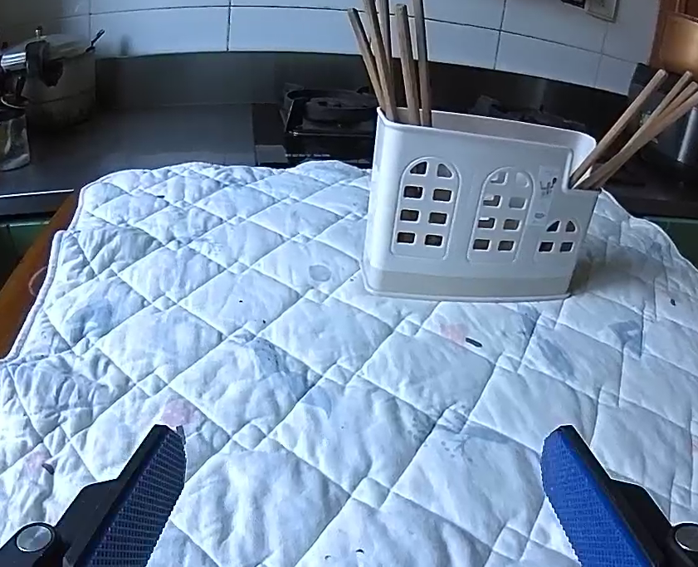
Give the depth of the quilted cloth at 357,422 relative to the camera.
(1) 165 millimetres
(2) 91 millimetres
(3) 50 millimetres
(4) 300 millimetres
4
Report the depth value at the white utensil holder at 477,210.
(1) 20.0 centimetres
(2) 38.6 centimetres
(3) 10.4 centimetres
2
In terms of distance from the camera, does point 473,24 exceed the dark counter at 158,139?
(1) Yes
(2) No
1
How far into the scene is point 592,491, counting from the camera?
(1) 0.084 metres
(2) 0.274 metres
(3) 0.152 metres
1
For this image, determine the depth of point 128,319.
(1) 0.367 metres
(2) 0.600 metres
1
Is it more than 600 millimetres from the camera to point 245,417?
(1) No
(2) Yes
1
